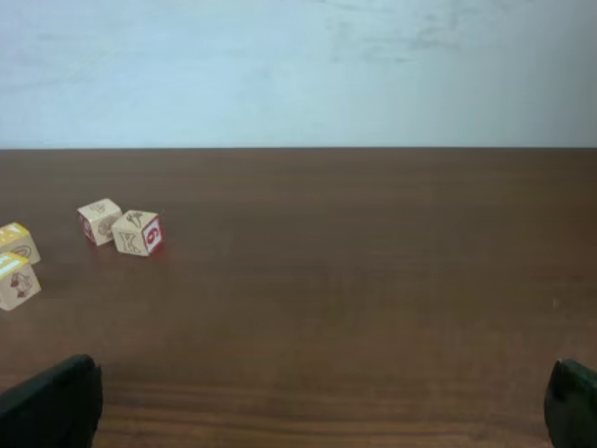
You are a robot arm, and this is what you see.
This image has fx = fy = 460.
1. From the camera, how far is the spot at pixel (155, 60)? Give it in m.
0.583 meters
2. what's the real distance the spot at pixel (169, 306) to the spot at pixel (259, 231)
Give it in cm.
12.3 centimeters
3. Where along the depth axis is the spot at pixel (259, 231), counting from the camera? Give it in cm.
46.0 centimeters
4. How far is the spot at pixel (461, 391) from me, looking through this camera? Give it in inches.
11.4 inches
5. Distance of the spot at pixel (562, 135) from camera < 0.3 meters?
no
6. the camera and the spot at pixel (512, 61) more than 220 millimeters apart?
yes
